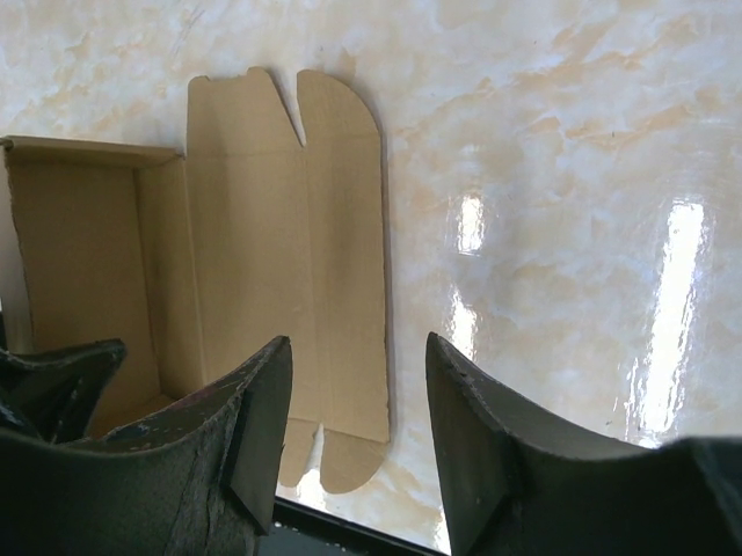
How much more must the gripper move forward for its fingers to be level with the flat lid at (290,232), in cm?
12.2 cm
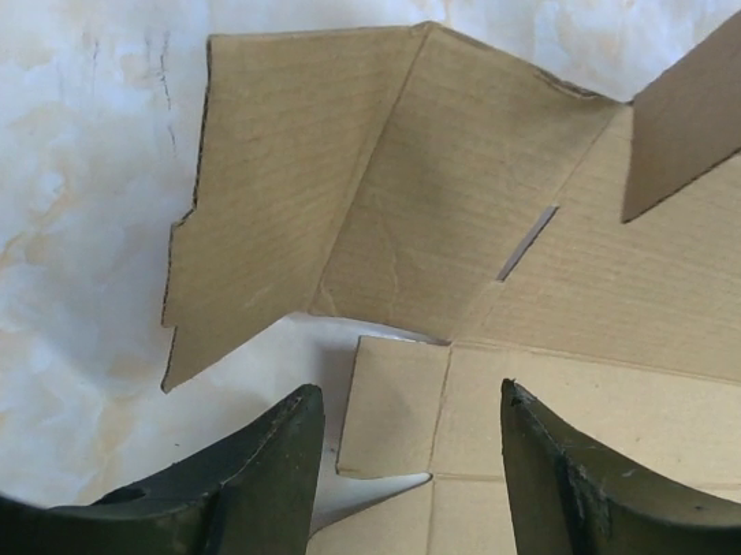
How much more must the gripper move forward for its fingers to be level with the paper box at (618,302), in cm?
4.6 cm
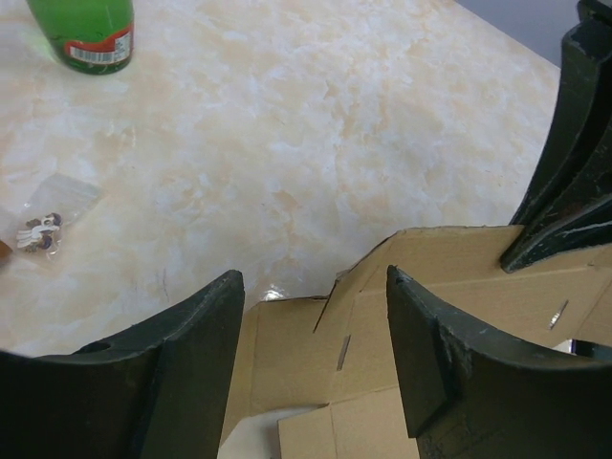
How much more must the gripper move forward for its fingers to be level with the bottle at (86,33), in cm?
19.5 cm
